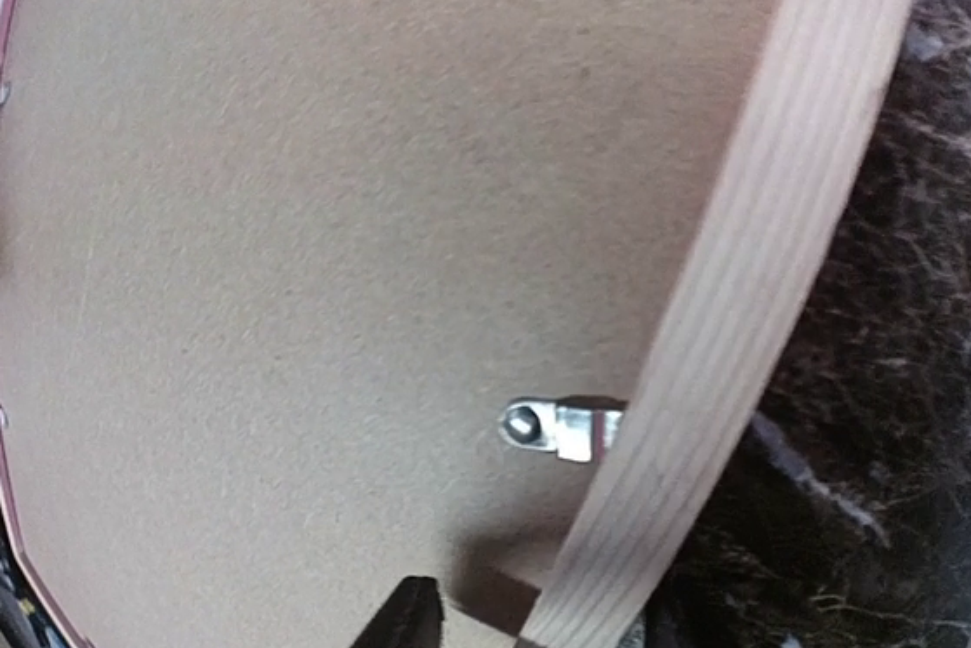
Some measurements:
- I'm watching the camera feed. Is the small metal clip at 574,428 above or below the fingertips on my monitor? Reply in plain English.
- In the photo, the small metal clip at 574,428 is above the fingertips.
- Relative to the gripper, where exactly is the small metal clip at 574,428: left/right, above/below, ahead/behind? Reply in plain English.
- Should be 0.2 in to the right, 1.1 in up and 0.5 in forward.
